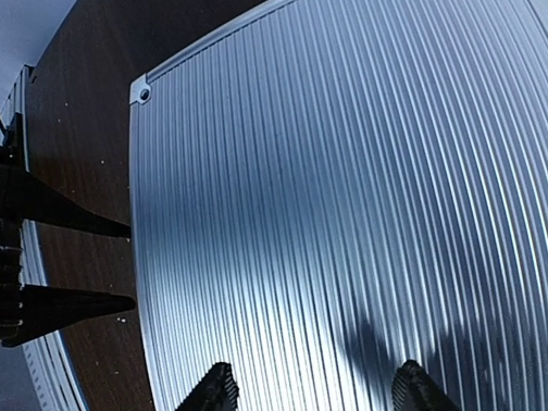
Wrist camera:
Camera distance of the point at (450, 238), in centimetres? about 9.7 centimetres
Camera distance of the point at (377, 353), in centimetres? about 10.4 centimetres
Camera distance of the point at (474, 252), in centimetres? about 9.2 centimetres
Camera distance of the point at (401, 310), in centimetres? about 10.2 centimetres
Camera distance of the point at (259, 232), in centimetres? about 13.3 centimetres
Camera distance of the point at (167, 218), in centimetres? about 16.3 centimetres
